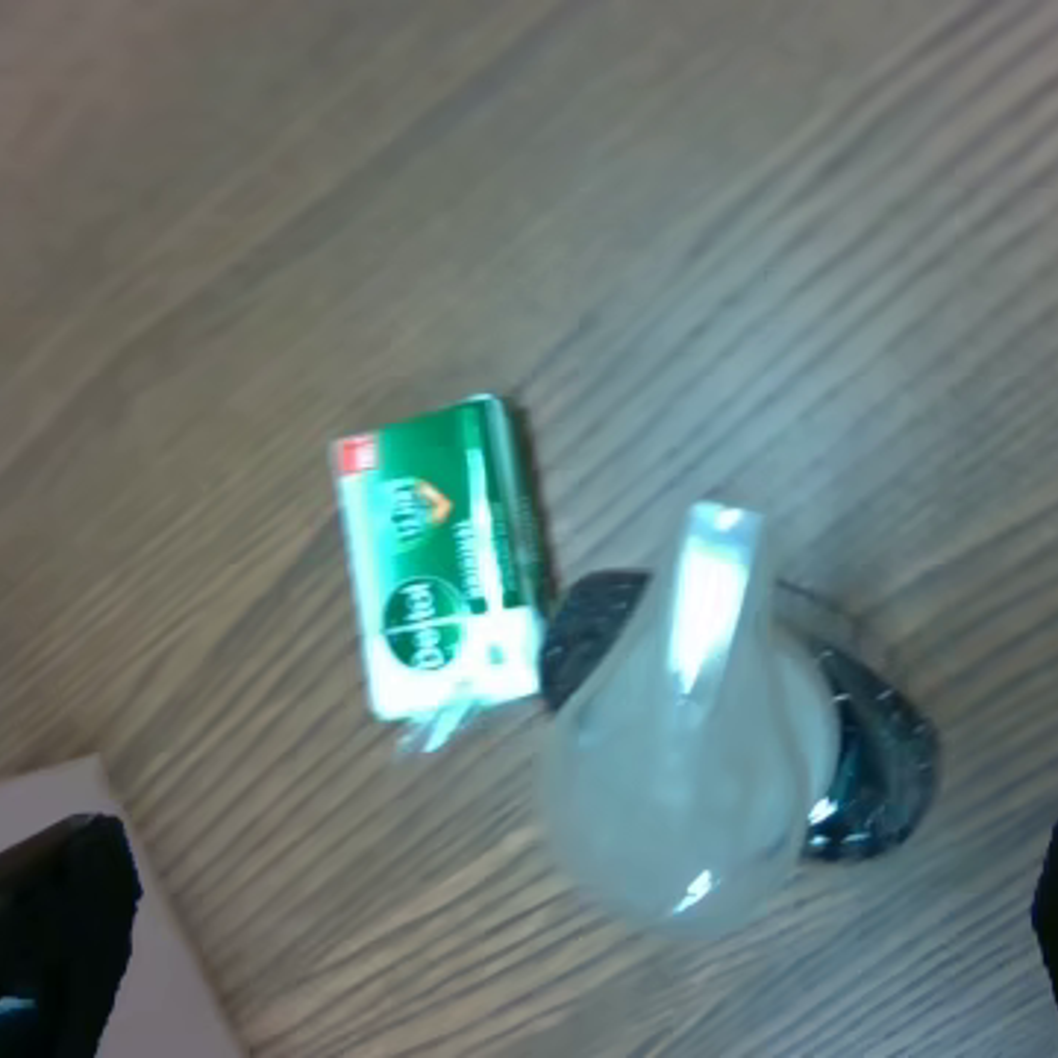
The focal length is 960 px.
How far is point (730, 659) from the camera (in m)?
0.123
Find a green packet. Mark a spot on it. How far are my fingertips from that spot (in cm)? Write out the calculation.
Where the fingertips would meet: pixel (568, 874), depth ≈ 9.5 cm
Green packet: pixel (445, 553), depth ≈ 27.9 cm
Forward = object depth - fingertip depth = 27.9 - 9.5 = 18.4 cm
Right of the fingertips ≈ -3.6 cm
Down from the fingertips ≈ -2.6 cm
Straight-line distance = √(forward² + right² + down²) = √(18.4² + (-3.6)² + (-2.6)²) = 18.9 cm
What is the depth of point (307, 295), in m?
0.326
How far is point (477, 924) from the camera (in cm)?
30.2
